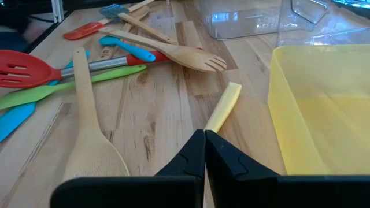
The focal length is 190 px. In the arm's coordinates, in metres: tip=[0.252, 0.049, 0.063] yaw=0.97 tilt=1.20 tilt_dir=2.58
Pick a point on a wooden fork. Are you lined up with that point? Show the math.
Wooden fork: at (173, 53)
Spot straight below the gripper: (210, 195)
Offset right in the picture ≈ -0.039 m
Offset up in the picture ≈ 0.200 m
Picture right, in the arm's axes = (cos(yaw), sin(yaw)) = (cos(0.97), sin(0.97)) = (0.565, 0.825)
Picture up, in the arm's axes = (-sin(yaw), cos(yaw)) = (-0.825, 0.565)
Move = offset right · picture right + offset up · picture up = -0.039 · (0.565, 0.825) + 0.200 · (-0.825, 0.565) = (-0.187, 0.081) m
Target = tip + move = (0.252, 0.049) + (-0.187, 0.081) = (0.065, 0.130) m
Distance to move = √((-0.187)² + 0.081²) = 0.204 m
Lined up (within 0.02 m)? 0.204 ≥ 0.02, so no
